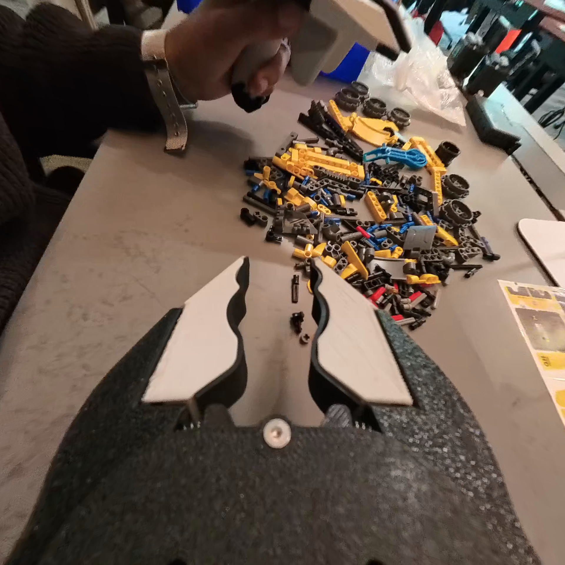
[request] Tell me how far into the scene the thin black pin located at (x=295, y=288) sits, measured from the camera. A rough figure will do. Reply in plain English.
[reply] It's roughly 8 inches from the lens.
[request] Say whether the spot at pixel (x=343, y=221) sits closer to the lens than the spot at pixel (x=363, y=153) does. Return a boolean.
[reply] True
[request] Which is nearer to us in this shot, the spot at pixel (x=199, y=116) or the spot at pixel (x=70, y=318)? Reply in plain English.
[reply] The spot at pixel (x=70, y=318), by the look of it.
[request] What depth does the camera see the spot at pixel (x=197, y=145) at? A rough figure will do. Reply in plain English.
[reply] 10 inches.
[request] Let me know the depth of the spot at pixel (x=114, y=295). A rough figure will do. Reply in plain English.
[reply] Looks like 6 inches.
